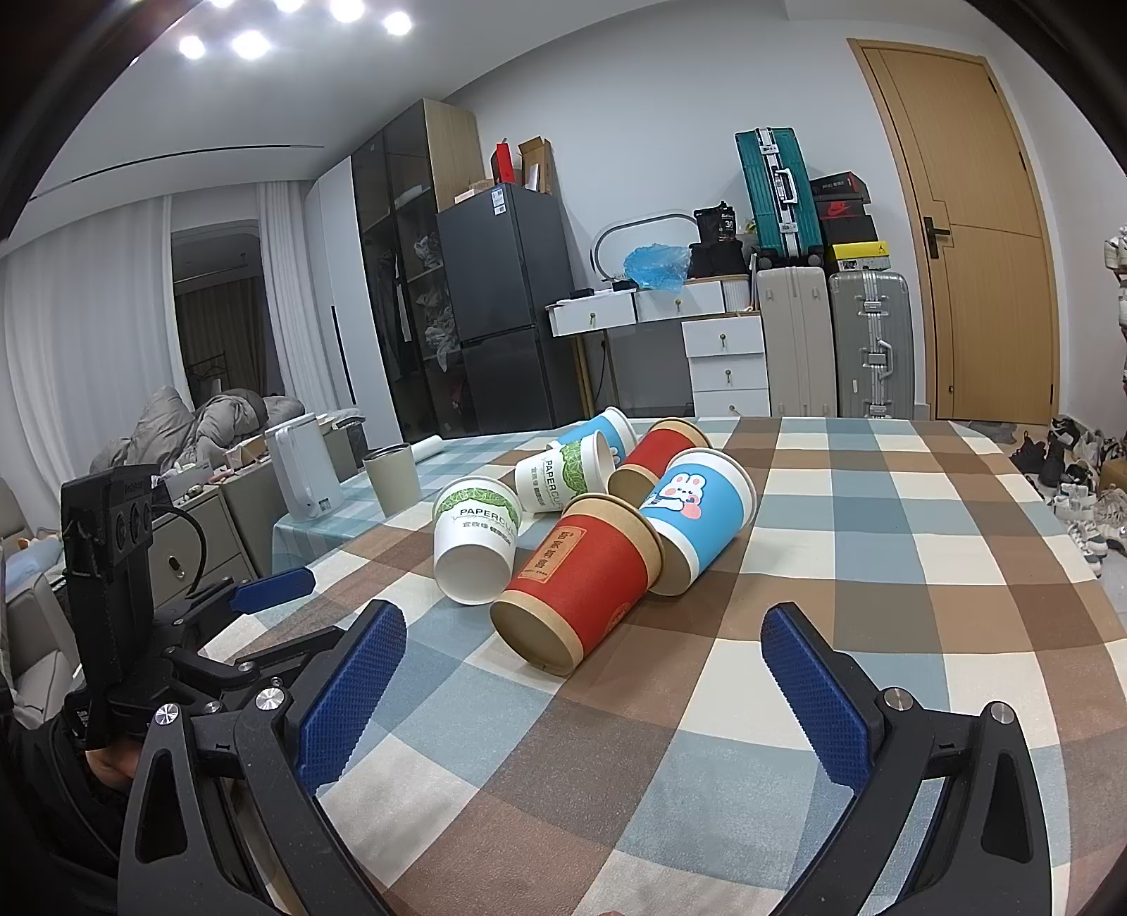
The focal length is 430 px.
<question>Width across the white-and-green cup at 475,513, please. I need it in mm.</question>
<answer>Around 59 mm across.</answer>
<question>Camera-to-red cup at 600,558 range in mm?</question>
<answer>I'd say 224 mm.</answer>
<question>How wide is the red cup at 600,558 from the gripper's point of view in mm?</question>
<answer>I'd put it at 58 mm.</answer>
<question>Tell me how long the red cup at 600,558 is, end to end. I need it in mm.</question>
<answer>I'd put the red cup at 600,558 at 103 mm.</answer>
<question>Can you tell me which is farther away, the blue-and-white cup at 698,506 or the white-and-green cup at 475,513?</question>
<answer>I think the white-and-green cup.</answer>
